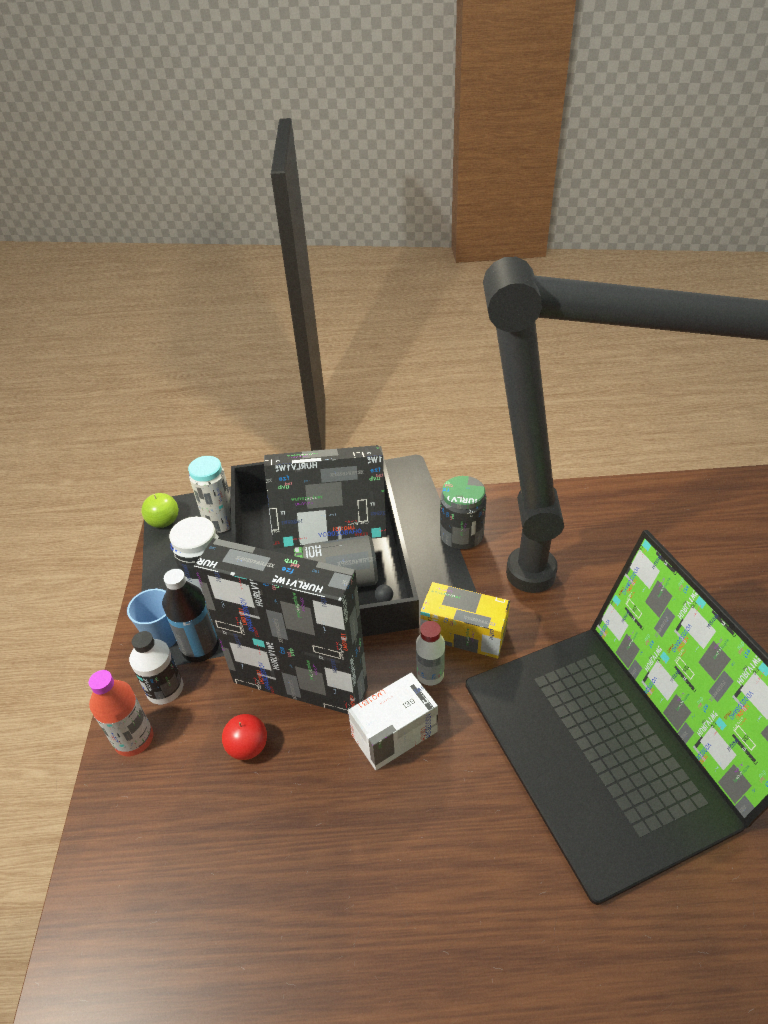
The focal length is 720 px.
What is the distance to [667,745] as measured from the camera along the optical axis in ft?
3.40

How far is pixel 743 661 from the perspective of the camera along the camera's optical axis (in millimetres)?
922

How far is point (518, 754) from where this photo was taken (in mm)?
1036

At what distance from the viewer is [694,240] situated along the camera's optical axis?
377.5 cm

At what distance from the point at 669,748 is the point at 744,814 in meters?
0.12

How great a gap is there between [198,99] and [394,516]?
127.28 inches

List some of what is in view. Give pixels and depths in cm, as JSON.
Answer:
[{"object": "bottle", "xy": [430, 654], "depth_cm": 107.9}]

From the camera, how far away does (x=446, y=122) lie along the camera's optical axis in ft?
11.59

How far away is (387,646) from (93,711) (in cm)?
45.4

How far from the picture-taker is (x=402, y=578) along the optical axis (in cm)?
129.2

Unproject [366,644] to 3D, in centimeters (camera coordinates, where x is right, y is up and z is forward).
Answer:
(-2.9, -22.0, 119.8)

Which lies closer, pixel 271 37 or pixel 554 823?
pixel 554 823

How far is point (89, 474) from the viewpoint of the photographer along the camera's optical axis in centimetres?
271.2

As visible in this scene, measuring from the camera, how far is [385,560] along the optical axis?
1325mm

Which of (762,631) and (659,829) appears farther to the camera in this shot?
(762,631)

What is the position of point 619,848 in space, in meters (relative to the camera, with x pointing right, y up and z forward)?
(0.305, -0.437, 0.937)

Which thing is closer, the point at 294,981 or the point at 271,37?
the point at 294,981

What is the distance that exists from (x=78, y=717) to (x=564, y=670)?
143.5 cm
